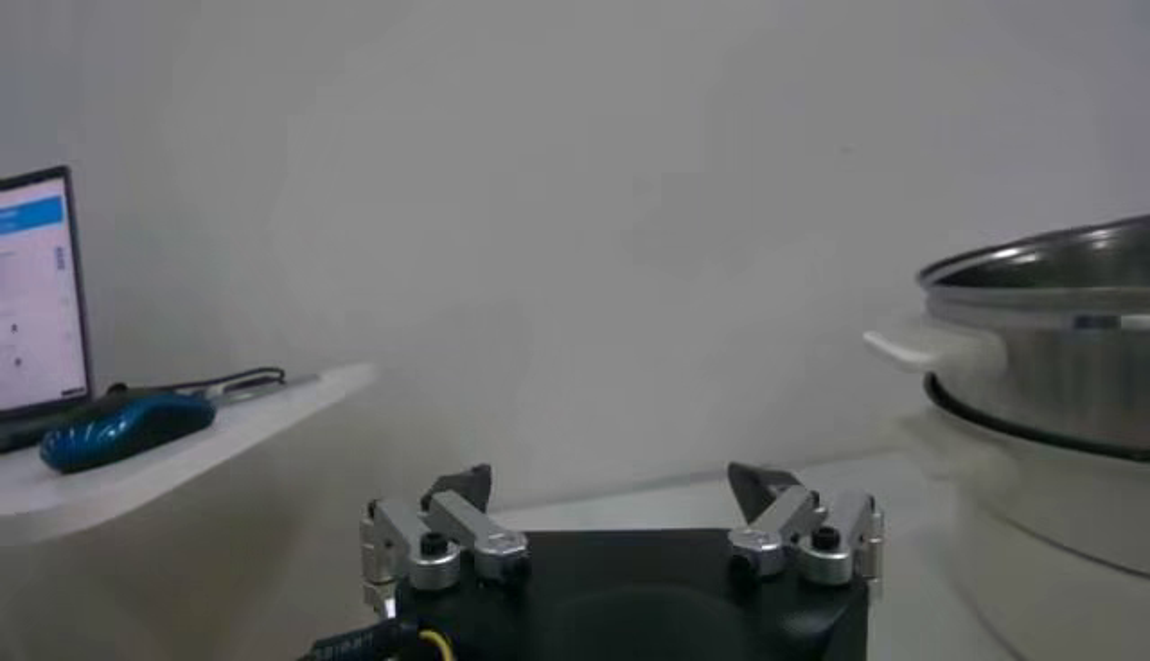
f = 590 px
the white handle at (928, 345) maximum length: 3 inches.
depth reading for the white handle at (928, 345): 12 inches.
